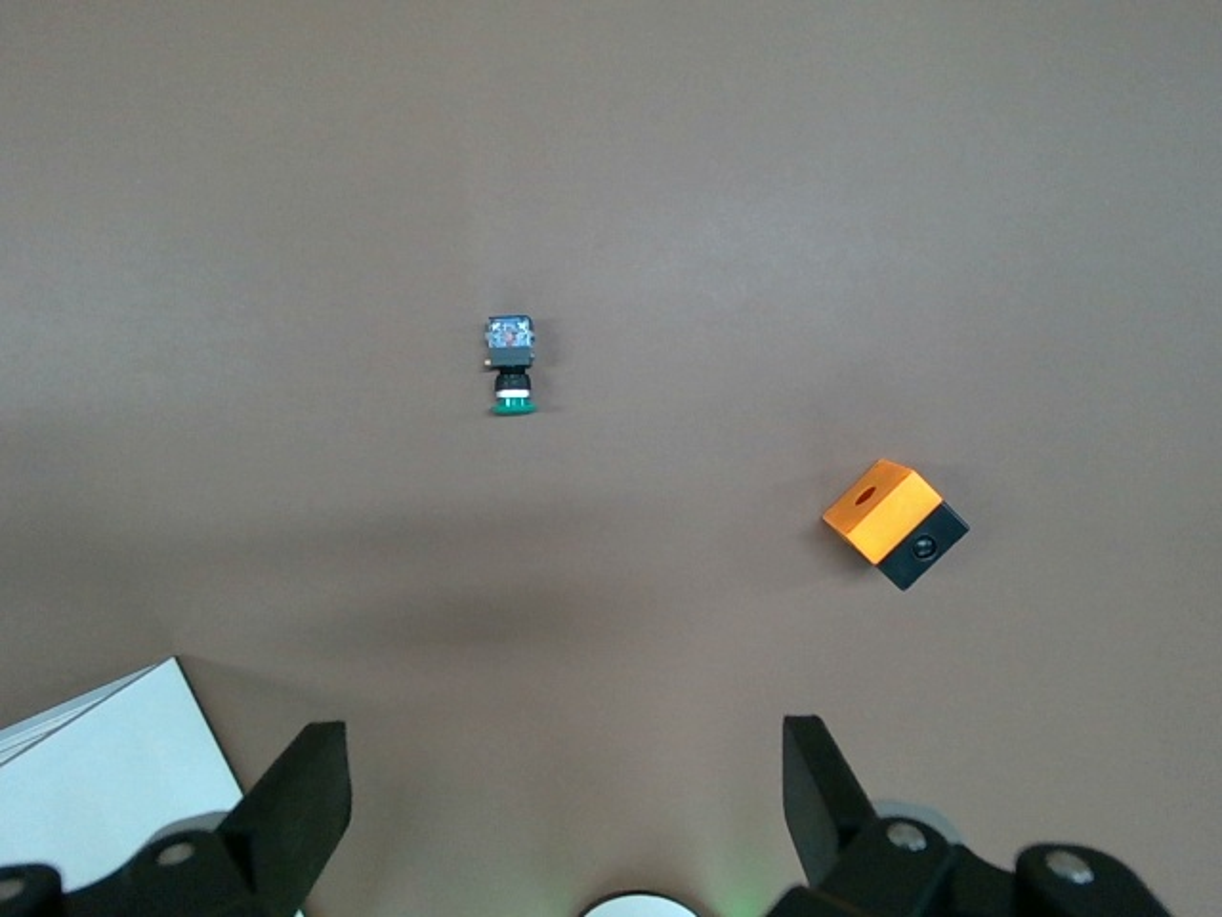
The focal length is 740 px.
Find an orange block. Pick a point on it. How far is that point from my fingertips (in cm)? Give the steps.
Where the fingertips would meet: at (566, 730), depth ≈ 16.4 cm
Orange block: at (888, 501), depth ≈ 55.7 cm
Ahead = object depth - fingertip depth = 55.7 - 16.4 = 39.3 cm
Right of the fingertips ≈ 21.7 cm
Down from the fingertips ≈ -3.0 cm
Total distance = √(ahead² + right² + down²) = √(39.3² + 21.7² + (-3.0)²) = 45.0 cm
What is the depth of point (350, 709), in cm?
66.6
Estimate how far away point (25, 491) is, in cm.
64.2
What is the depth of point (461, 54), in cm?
58.8
